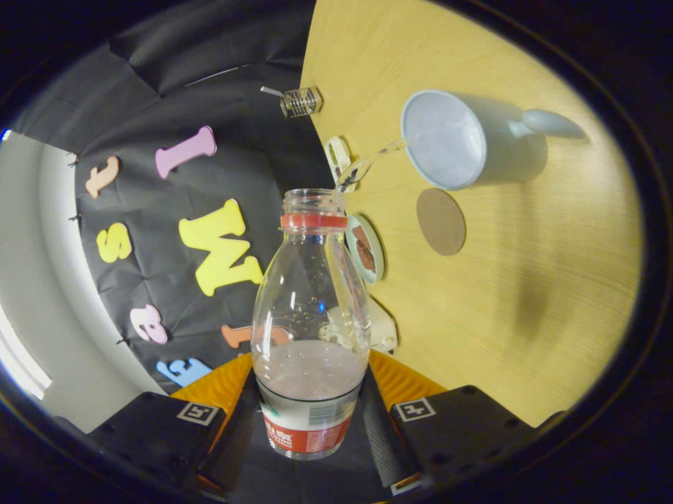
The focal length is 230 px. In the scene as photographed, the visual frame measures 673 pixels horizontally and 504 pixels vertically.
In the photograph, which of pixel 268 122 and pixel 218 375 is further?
pixel 268 122

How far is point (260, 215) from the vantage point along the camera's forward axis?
0.766 metres

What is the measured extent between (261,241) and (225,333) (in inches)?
19.77

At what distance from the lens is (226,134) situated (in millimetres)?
694

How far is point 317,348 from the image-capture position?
87 millimetres

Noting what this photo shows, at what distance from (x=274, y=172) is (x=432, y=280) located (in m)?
0.649

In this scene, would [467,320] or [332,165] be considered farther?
[332,165]

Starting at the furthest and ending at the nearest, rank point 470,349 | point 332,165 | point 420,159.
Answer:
point 332,165, point 470,349, point 420,159

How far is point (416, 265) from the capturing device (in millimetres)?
416

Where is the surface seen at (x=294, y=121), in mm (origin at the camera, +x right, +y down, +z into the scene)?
(-137, -559, 712)

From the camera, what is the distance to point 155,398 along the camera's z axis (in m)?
0.050

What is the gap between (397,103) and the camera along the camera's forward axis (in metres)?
0.238

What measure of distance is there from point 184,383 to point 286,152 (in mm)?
1459

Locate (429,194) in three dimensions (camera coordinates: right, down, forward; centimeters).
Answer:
(12.9, -8.9, 28.9)

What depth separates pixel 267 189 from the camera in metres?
0.750

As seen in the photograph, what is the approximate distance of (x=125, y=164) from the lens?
64.9cm

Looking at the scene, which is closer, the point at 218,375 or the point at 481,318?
the point at 218,375

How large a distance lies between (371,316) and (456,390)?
1.689 feet

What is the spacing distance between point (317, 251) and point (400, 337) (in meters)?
0.690

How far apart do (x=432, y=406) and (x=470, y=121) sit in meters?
0.144

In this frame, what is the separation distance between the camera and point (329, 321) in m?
0.090

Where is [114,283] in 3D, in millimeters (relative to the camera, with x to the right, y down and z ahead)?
(-1133, 173, 756)

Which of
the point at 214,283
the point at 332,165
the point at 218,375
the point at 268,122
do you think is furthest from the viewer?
the point at 214,283
